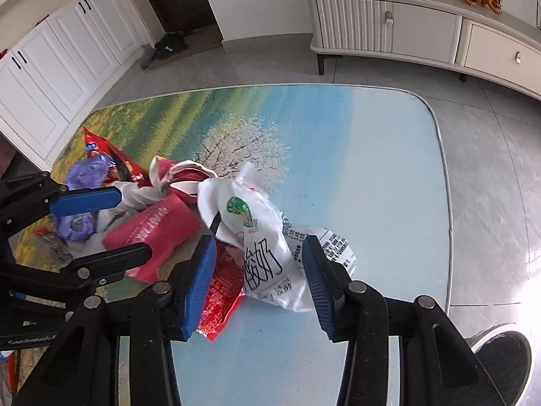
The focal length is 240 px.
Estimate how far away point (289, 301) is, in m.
0.116
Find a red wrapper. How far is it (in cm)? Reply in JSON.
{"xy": [224, 297], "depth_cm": 13.9}
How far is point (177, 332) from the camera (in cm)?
6.3
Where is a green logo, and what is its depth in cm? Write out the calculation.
Pixel: (235, 205)
Endpoints: (228, 199), (253, 222)
Span in pixels = sqrt((253 - 228)^2 + (222 - 199)^2) = 34 px
True span ≈ 1.9 cm
Depth = focal length * true span / span in pixels = 240 * 1.9 / 34 = 13.4 cm
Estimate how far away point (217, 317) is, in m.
0.130
